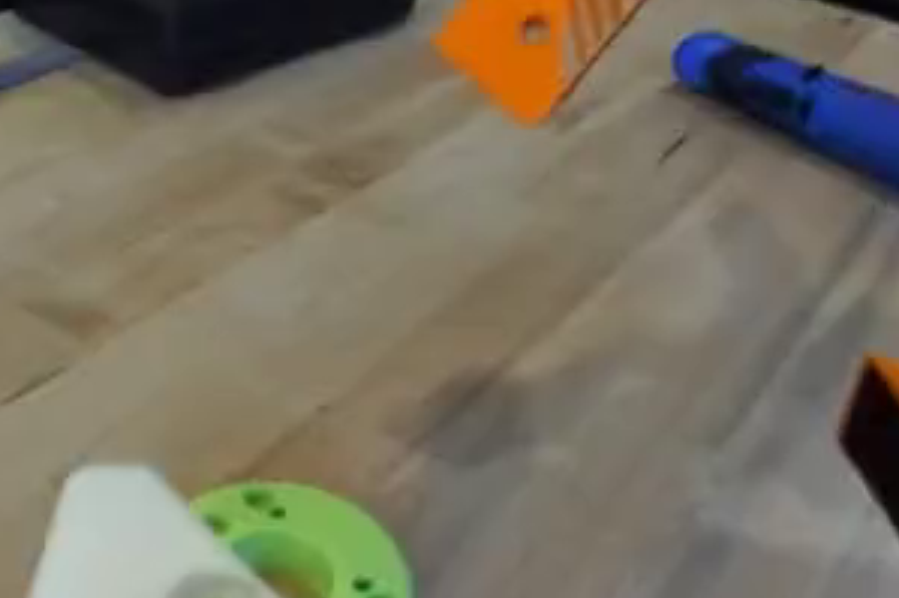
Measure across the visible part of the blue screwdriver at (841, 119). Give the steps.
Physical size ~ 4.7 cm
Edges: (827, 160), (855, 81)
Size in the image = sqrt((855 - 827)**2 + (160 - 81)**2) = 84 px
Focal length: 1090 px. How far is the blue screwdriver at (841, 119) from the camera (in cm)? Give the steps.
Depth = focal length * physical size / size in the image = 1090 * 4.7 / 84 = 61.0 cm
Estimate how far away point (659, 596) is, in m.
0.37
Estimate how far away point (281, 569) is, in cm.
35.9
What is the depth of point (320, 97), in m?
0.67
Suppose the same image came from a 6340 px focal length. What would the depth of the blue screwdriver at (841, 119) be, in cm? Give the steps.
Depth = focal length * physical size / size in the image = 6340 * 4.7 / 84 = 354.7 cm
